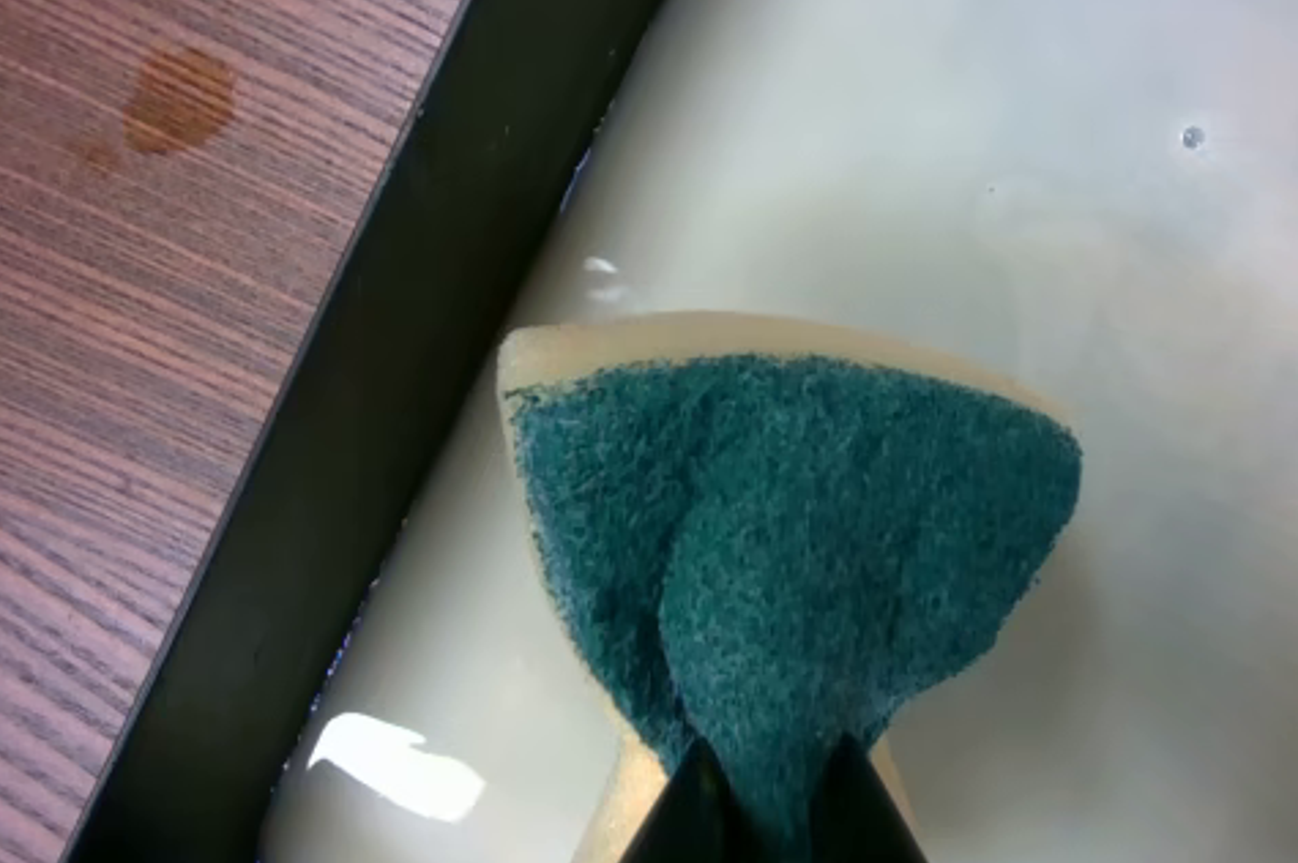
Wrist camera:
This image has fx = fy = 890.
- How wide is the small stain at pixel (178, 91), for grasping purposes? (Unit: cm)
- 1.8 cm
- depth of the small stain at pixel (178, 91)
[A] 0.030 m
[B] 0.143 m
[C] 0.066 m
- B
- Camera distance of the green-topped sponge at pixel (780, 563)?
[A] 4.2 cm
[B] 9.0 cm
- B
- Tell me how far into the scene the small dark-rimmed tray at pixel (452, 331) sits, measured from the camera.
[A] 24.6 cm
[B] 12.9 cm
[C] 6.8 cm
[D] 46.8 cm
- B
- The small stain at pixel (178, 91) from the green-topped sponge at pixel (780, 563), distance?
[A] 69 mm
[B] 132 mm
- B
